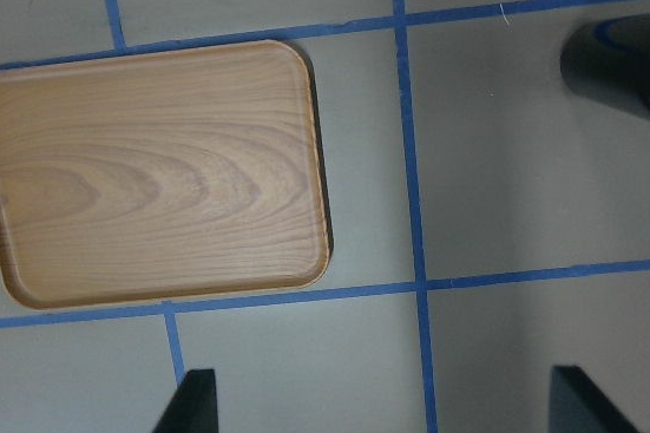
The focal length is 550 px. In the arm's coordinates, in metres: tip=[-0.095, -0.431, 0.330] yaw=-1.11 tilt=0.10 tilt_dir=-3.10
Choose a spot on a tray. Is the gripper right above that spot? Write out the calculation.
Tray: pixel (153, 176)
Spot straight below the gripper: (366, 174)
Gap right in the image ≈ -0.192 m
Gap up in the image ≈ 0.000 m
Image right, in the arm's axes = (cos(yaw), sin(yaw)) = (cos(-1.11), sin(-1.11)) = (0.445, -0.896)
Image up, in the arm's axes = (-sin(yaw), cos(yaw)) = (0.896, 0.445)
Move = gap right × image right + gap up × image up = -0.192 × (0.445, -0.896) + 0.000 × (0.896, 0.445) = (-0.085, 0.172) m
Goal = tip + move = (-0.095, -0.431) + (-0.085, 0.172) = (-0.180, -0.259) m
Length of the move = √((-0.085)² + 0.172²) = 0.192 m
Lined up (within 0.02 m)? 0.192 ≥ 0.02, so no
